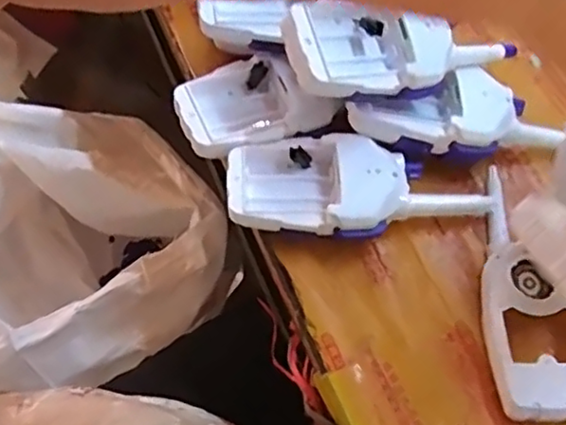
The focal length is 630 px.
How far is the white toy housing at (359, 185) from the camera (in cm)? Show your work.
Edges: (228, 213), (491, 196)
Real size: about 16.6 cm
Size in the image = sqrt((491 - 228)^2 + (213 - 196)^2) = 264 px
Depth = focal length * real size / size in the image = 630 * 16.6 / 264 = 39.6 cm
